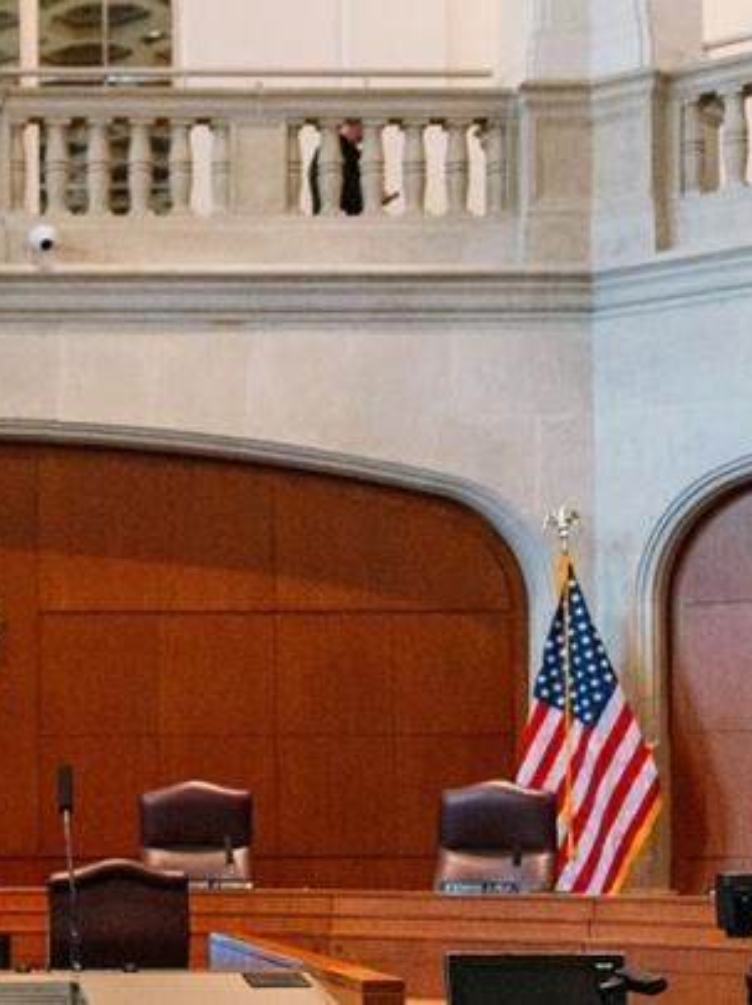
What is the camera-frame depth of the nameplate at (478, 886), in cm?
1204.7
